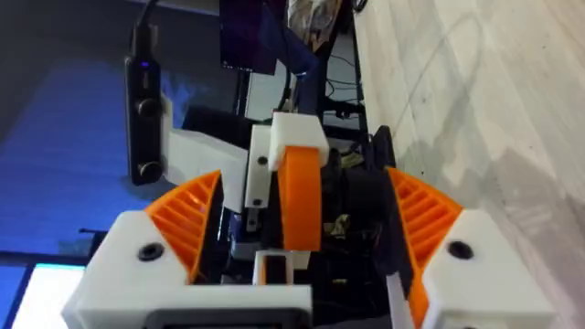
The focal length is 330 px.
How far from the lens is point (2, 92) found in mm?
2410

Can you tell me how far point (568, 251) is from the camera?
20.5cm

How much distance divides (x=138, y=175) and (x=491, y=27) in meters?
0.355

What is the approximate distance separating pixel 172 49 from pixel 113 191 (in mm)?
1255

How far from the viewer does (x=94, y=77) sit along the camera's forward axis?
2.613 meters

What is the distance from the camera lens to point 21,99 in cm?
242.1

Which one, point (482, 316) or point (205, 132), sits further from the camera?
point (205, 132)

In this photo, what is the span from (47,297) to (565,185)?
2539 mm

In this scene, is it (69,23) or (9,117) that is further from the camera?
(69,23)

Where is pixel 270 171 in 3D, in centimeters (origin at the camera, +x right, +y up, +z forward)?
(-2.1, -0.9, 26.5)

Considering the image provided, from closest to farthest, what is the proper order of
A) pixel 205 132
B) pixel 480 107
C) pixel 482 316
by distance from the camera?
pixel 482 316 < pixel 480 107 < pixel 205 132

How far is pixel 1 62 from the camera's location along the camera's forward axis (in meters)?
2.498

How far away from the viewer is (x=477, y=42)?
0.316 meters

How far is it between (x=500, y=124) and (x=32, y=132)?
2.903m

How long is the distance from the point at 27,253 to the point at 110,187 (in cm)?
58.5

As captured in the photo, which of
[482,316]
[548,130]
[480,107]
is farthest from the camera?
[480,107]

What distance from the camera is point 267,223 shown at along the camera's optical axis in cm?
29.3

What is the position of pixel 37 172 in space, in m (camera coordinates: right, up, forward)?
(-1.750, -0.085, 2.250)

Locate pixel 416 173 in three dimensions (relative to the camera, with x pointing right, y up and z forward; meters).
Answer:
(0.141, -0.016, 0.396)

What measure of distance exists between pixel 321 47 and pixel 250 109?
3.903 ft

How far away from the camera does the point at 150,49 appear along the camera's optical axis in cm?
28.3

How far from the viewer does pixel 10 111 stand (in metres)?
2.372

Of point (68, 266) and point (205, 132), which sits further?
point (68, 266)
